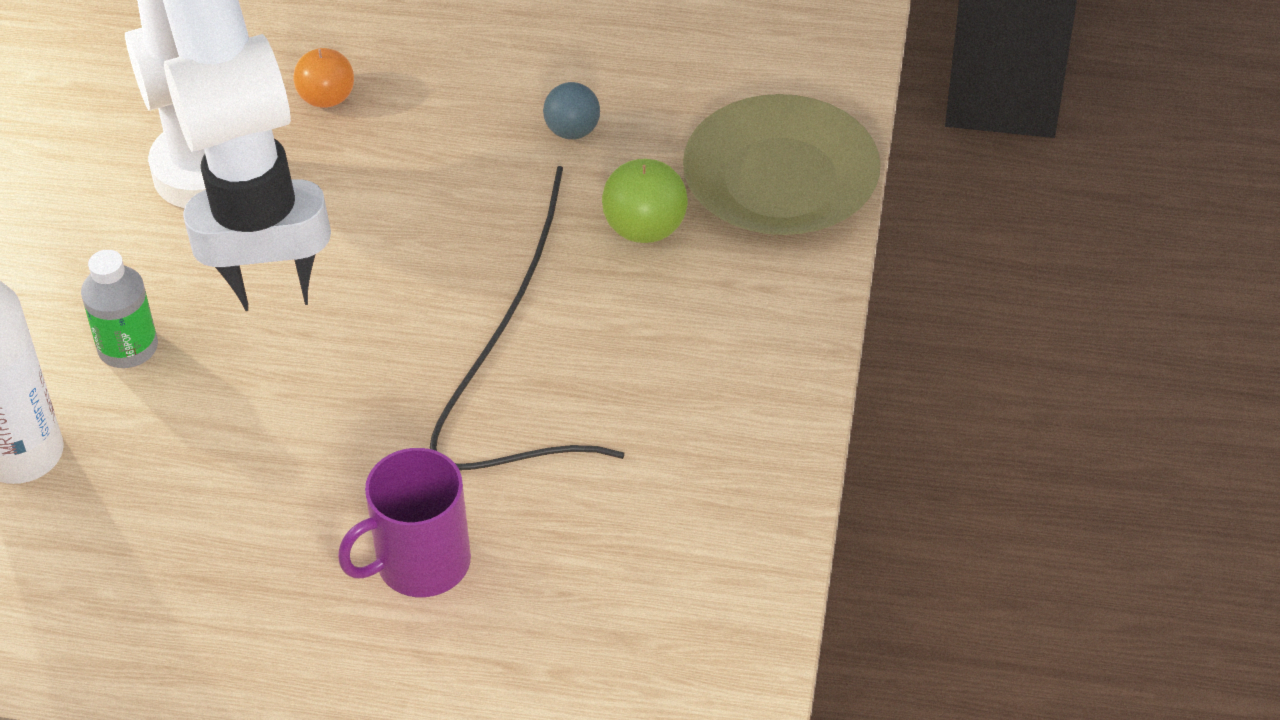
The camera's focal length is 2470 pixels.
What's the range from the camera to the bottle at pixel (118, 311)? Approx. 2.22 m.
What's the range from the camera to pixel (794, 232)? Approx. 2.34 m.
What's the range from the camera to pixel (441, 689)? Approx. 2.05 m.
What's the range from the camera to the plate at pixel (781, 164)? Approx. 2.43 m.
